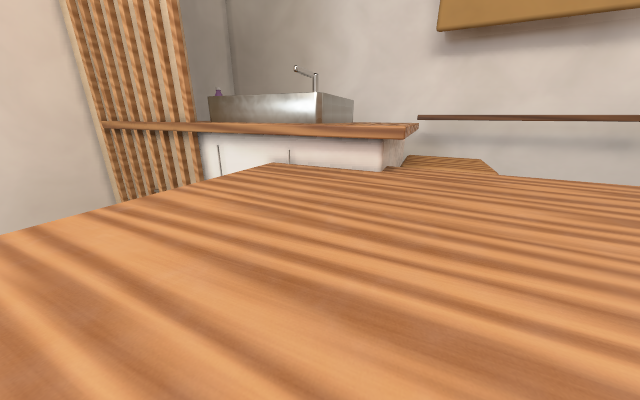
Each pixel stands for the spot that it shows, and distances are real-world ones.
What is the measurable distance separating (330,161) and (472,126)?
1185 mm

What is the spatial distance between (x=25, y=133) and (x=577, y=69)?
2644 mm

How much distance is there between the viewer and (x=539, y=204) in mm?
453

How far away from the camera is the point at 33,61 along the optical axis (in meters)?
1.035

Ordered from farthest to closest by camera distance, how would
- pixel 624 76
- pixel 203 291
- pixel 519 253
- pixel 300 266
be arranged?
pixel 624 76
pixel 519 253
pixel 300 266
pixel 203 291

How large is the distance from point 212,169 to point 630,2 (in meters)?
1.875

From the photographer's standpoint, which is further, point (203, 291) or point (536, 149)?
point (536, 149)

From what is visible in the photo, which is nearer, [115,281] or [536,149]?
[115,281]

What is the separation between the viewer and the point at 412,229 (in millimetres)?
346

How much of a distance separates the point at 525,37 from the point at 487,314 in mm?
1719

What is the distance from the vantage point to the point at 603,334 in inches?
7.00

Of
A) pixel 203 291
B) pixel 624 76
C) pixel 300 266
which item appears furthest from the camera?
pixel 624 76

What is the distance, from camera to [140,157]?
113.0 cm

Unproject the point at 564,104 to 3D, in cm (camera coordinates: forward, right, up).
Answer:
(127.5, 131.1, 51.2)

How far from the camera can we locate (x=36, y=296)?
0.211 meters

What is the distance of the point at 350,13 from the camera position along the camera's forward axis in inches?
61.26

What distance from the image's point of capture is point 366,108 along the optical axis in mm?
1687

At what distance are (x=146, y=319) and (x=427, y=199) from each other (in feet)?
1.528

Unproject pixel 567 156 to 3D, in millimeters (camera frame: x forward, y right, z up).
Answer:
(1331, 1385, 243)

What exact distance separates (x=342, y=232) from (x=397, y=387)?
0.672 ft

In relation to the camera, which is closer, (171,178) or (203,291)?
(203,291)

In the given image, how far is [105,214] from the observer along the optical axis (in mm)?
391

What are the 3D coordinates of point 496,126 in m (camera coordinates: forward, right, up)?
(1.420, 1.054, 0.439)
